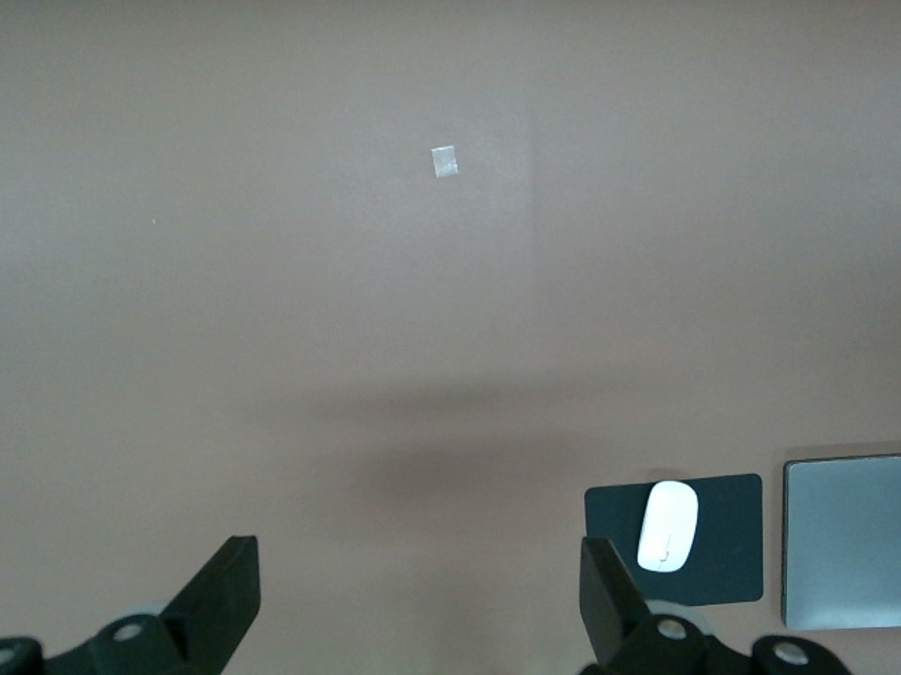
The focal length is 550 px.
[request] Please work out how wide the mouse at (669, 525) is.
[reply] 6.2 centimeters
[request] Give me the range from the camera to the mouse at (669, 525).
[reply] 62.4 centimeters
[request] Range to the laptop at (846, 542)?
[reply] 63.5 centimeters
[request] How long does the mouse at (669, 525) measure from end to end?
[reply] 11.1 centimeters
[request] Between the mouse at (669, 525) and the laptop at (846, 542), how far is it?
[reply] 21.5 centimeters
